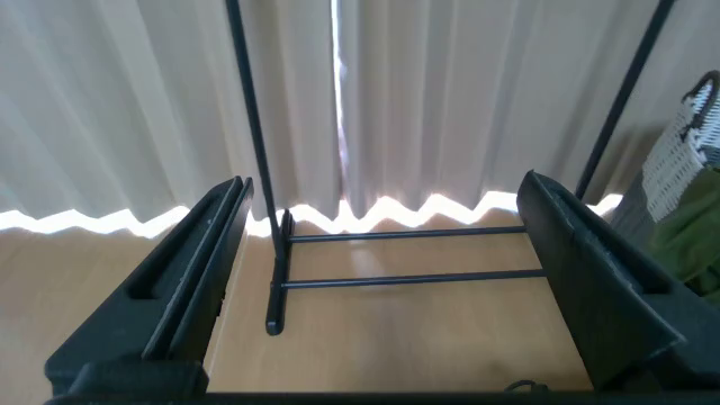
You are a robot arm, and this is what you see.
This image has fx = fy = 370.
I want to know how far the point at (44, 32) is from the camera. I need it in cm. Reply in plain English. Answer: The z-distance from the camera to the point at (44, 32) is 79.4 centimetres.
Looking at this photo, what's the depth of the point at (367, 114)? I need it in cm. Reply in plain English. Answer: Judging by eye, the point at (367, 114) is 92.4 centimetres from the camera.
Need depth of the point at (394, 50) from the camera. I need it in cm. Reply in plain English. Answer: In this image, the depth of the point at (394, 50) is roughly 83.1 centimetres.
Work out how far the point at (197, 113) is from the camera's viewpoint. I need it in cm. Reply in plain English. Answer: Looking through the camera, the point at (197, 113) is about 93.4 centimetres away.
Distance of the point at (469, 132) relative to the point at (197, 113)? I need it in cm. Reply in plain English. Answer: The point at (197, 113) and the point at (469, 132) sit about 70.2 centimetres from each other.
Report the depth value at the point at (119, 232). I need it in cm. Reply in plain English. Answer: The range from the camera to the point at (119, 232) is 114.6 centimetres.
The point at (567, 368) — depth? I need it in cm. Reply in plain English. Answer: The point at (567, 368) sits 77.3 centimetres from the camera.
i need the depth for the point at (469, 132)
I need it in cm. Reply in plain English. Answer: The camera depth at the point at (469, 132) is 96.4 centimetres.
